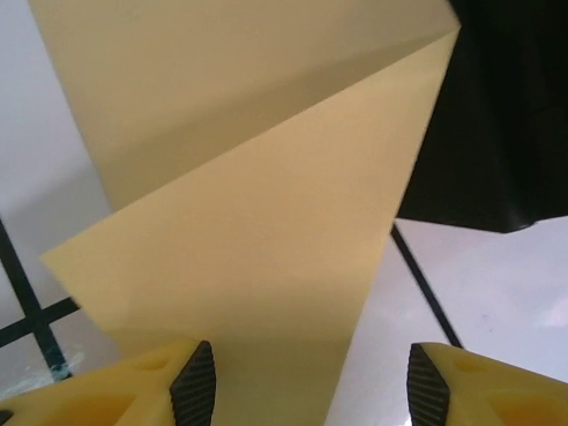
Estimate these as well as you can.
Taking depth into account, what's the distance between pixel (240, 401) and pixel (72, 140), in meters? 0.082 m
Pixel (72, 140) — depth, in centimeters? 12.7 cm
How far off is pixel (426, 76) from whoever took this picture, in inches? 3.4 in
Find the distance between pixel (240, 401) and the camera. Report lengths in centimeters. 10.6 cm
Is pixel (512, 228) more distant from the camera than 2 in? yes
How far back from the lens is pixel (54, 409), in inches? 2.7 in
